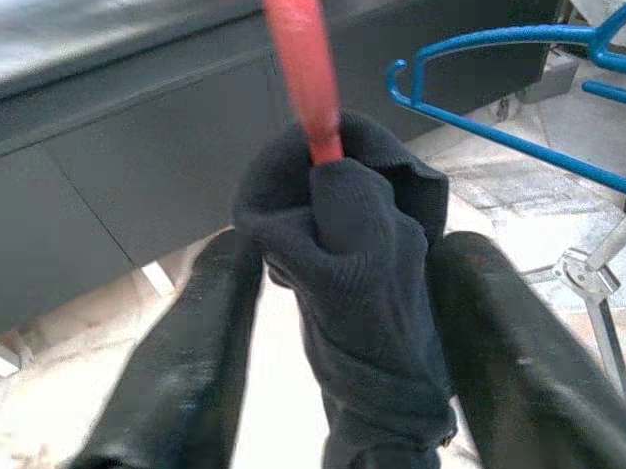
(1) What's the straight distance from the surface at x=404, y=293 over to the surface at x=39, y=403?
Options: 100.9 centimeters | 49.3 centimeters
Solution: 100.9 centimeters
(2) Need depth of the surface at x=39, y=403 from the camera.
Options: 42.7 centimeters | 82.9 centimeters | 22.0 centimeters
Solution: 82.9 centimeters
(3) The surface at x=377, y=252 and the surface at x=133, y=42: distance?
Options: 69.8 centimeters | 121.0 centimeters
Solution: 69.8 centimeters
